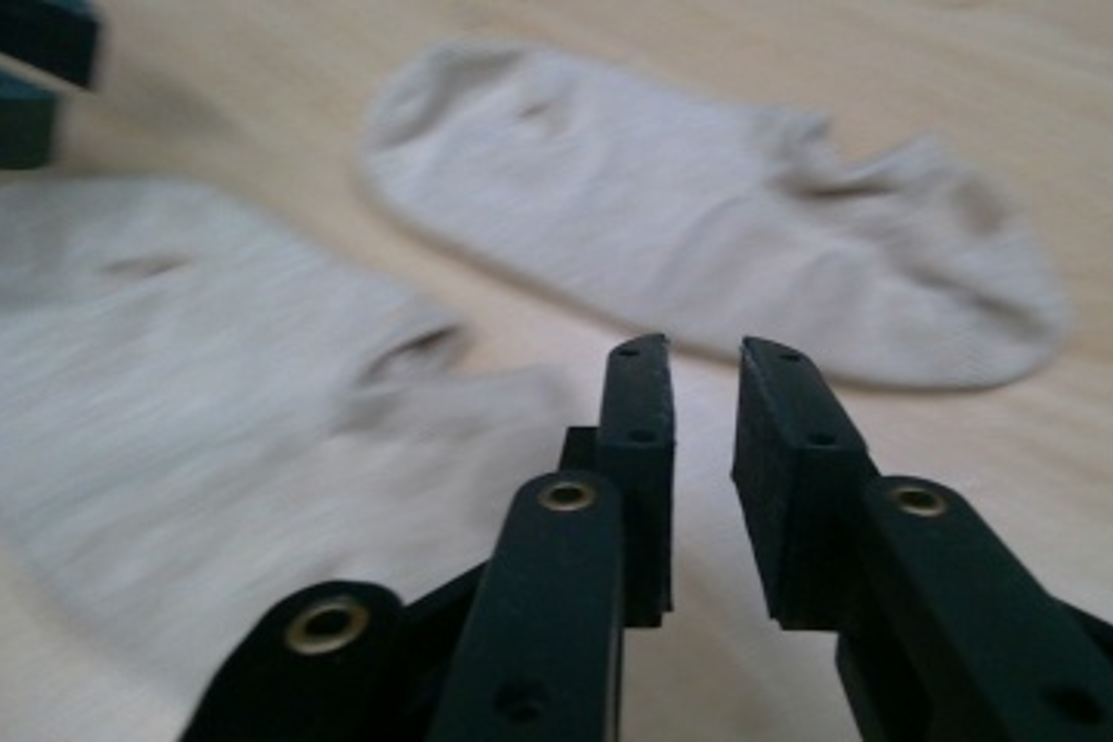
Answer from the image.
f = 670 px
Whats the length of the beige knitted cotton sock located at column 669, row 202 0.190 metres
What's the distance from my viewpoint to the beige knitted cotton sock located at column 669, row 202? 0.178 metres
